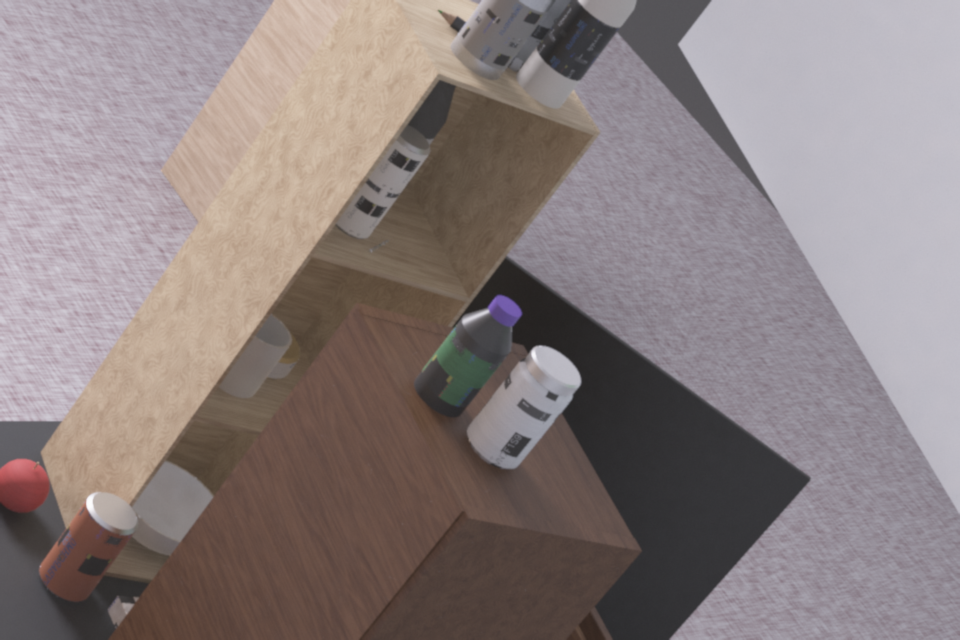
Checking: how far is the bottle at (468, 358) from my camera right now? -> It's roughly 2.33 m from the lens.
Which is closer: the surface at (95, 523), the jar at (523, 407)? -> I'd say the jar at (523, 407).
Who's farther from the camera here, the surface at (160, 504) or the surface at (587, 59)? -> The surface at (160, 504) sits farther back.
